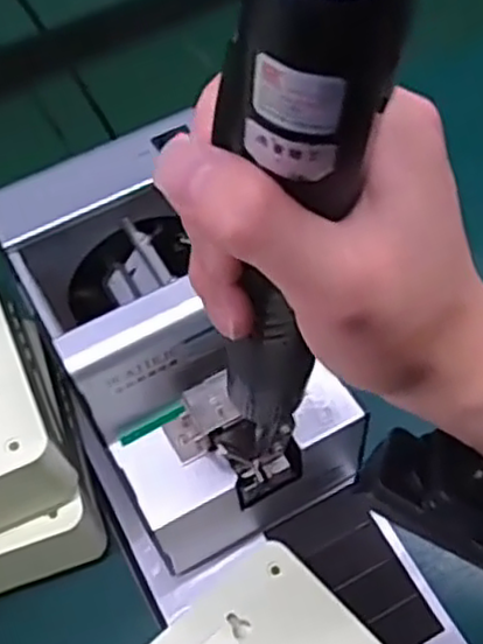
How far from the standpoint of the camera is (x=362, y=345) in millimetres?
226

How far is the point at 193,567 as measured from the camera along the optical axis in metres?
0.44

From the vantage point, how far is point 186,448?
39.6cm

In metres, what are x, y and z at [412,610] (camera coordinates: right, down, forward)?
(0.094, 0.159, 0.419)

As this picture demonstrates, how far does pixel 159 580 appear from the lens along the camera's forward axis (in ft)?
1.46

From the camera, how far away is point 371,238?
22.2 cm

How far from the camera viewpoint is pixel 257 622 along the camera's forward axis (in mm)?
371

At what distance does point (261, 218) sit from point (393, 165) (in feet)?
0.16

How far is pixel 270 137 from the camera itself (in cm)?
20.1

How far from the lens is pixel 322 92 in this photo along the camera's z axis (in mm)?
185

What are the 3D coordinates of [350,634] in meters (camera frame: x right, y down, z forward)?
(0.052, 0.149, 0.364)

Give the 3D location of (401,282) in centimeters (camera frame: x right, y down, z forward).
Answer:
(4.5, -1.0, 22.1)

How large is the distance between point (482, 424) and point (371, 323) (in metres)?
0.06

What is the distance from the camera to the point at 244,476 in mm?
395

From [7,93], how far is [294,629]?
0.50 metres

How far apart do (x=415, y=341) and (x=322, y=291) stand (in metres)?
0.04
